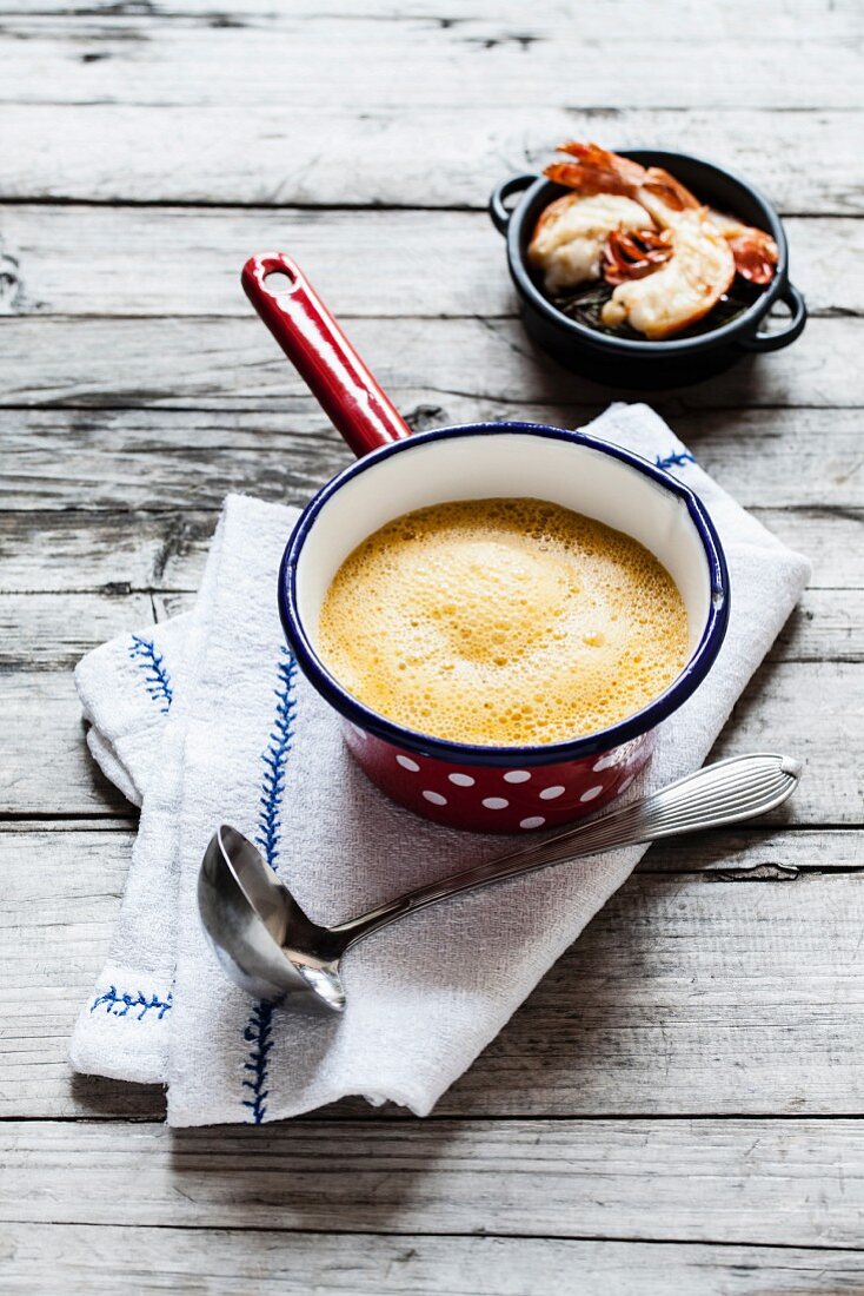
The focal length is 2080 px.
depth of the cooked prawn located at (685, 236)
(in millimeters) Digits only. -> 753
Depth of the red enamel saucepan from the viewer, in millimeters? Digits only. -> 652
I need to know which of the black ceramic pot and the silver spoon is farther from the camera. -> black ceramic pot
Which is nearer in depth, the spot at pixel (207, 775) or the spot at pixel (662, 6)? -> spot at pixel (207, 775)
